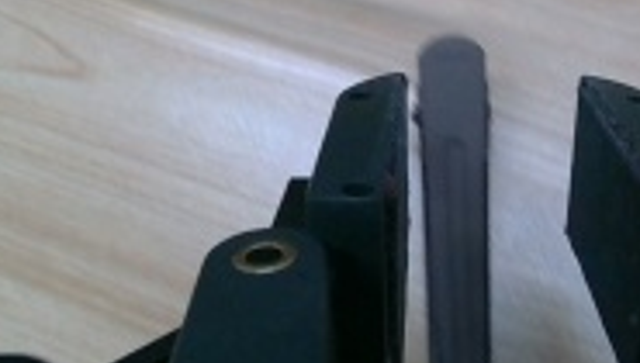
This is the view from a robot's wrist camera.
Question: Is point (129, 119) less than 80 mm away from where the picture was taken? (Y/N)
Answer: N

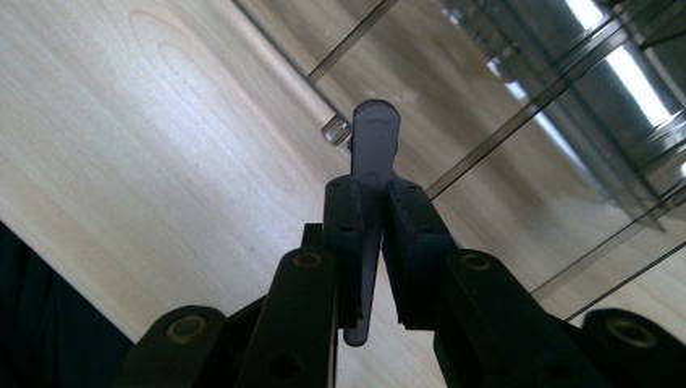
Question: Is point (622, 183) less than 100 mm away from where the picture was taken? (Y/N)
Answer: N

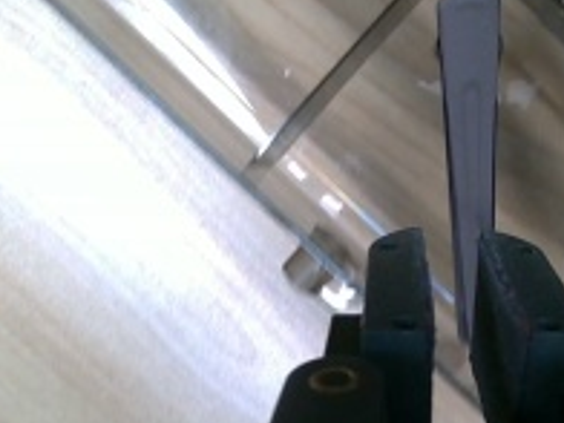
Question: Is point (306, 214) less than 300 mm away from where the picture was taken? (Y/N)
Answer: Y

